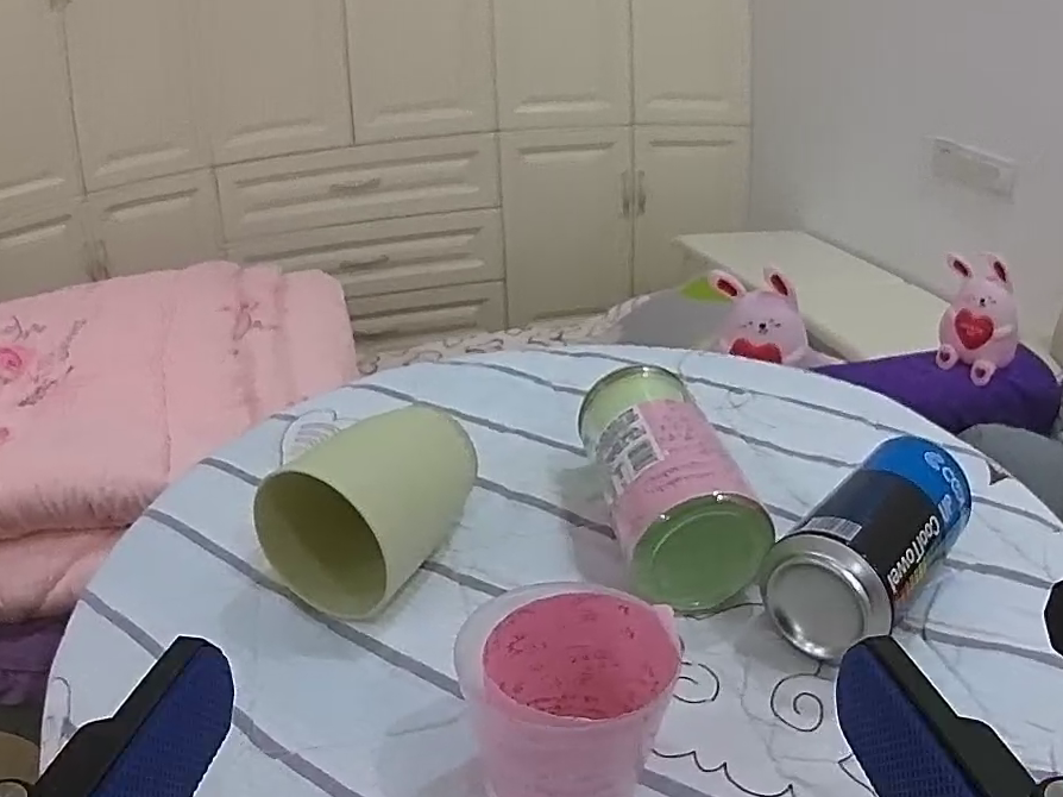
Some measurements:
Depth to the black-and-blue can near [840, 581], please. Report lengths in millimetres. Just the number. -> 264
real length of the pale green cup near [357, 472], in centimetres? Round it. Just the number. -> 12
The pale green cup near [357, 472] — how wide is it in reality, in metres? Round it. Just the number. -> 0.07
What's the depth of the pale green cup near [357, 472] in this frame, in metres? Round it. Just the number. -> 0.31
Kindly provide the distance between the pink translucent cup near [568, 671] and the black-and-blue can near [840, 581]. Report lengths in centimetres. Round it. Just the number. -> 11
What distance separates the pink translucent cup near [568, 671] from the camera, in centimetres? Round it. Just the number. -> 24
